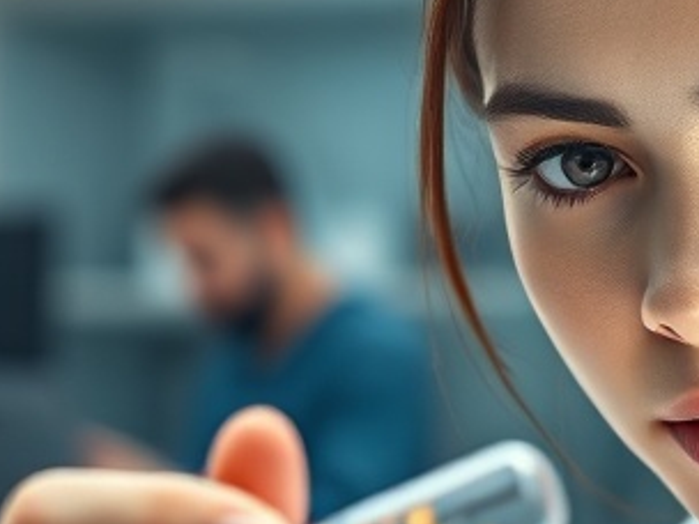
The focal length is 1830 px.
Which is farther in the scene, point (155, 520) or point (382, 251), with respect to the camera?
point (382, 251)

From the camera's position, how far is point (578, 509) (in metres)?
4.23

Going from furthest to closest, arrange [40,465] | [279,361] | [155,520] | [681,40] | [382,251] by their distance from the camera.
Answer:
[382,251], [279,361], [40,465], [681,40], [155,520]

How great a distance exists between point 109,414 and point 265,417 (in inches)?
185

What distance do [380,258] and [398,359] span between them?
5.08 feet

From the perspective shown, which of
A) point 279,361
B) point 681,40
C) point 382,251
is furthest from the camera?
point 382,251

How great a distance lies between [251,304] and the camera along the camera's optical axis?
3651mm

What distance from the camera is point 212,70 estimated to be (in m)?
5.33

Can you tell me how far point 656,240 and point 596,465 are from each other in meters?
3.33

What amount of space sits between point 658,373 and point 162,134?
15.2 ft

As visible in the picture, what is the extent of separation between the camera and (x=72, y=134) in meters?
5.52

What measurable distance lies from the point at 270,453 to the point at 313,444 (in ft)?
8.69

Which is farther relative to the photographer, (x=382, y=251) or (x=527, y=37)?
(x=382, y=251)

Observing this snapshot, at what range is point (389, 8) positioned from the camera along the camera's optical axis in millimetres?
5055

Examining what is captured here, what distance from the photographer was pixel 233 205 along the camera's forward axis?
377 centimetres

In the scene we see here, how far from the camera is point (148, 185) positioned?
5322 mm

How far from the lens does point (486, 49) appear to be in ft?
2.87

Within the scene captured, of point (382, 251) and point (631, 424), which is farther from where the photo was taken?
point (382, 251)

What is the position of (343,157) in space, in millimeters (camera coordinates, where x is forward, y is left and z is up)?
(5096, 15, 291)

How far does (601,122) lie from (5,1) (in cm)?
476

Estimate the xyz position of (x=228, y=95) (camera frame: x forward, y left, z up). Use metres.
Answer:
(5.28, 0.35, 0.48)

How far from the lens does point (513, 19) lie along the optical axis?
84cm

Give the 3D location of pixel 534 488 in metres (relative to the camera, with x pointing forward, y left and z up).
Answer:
(0.63, -0.06, -0.08)
